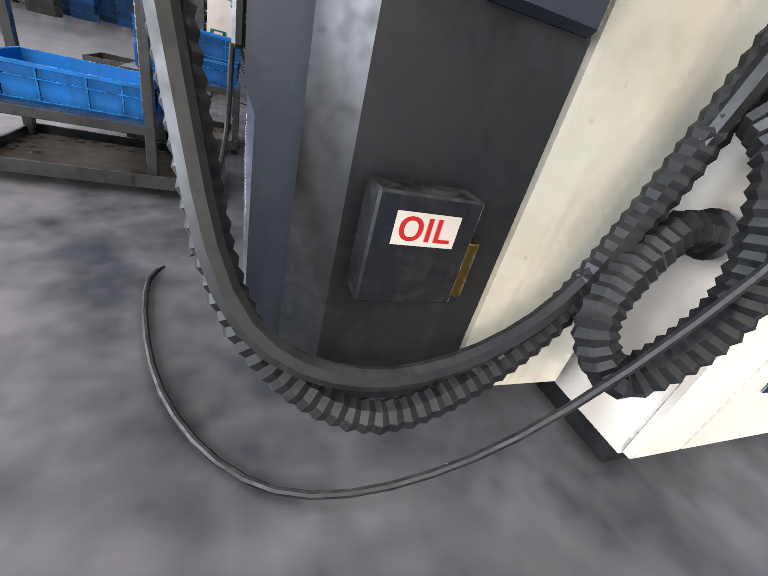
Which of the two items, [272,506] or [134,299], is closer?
[272,506]

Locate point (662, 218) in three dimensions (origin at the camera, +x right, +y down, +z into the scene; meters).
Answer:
(0.358, -0.089, 0.480)

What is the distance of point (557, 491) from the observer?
0.64 meters

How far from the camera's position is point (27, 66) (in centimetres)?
105.8

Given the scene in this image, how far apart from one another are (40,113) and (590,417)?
5.345 ft

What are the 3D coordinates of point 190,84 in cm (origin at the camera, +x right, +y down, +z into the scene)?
(-17.1, -18.0, 33.0)

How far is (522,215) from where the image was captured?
1.683 ft

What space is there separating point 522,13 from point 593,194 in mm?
265

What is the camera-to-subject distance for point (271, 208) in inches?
17.98

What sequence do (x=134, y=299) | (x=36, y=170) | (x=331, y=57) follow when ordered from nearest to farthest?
1. (x=331, y=57)
2. (x=134, y=299)
3. (x=36, y=170)

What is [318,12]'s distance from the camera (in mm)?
363

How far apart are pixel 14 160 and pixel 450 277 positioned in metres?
1.40

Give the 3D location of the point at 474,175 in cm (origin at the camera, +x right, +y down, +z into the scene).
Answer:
(11.1, -13.8, 45.8)

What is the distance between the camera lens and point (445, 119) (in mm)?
409

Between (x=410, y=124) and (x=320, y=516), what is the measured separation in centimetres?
52.0

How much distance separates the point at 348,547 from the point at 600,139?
627 millimetres

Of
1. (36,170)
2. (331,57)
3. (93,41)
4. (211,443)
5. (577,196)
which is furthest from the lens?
(93,41)

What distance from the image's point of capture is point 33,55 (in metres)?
1.26

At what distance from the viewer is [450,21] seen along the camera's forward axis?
0.36m

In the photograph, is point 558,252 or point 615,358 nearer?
point 615,358

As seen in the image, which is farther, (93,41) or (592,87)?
(93,41)

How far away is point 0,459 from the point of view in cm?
48.7

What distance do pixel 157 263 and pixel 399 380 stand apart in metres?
0.79
